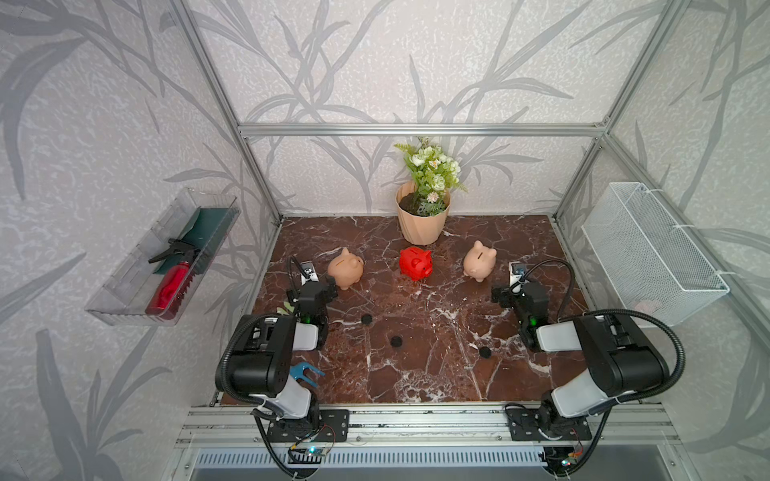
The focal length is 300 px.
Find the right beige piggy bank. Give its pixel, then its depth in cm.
(479, 261), 97.4 cm
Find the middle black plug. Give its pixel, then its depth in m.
(396, 341), 0.899 m
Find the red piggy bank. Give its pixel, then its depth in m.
(415, 263), 0.956 m
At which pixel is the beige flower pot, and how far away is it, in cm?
(423, 217), 98.2 cm
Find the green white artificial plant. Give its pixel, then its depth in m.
(431, 172), 0.932 m
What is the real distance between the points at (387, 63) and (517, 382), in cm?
96.8
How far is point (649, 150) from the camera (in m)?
0.824
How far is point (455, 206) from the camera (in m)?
1.244
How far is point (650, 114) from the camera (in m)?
0.817
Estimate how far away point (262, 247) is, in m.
1.161
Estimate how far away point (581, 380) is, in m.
0.563
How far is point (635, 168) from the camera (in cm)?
84.0
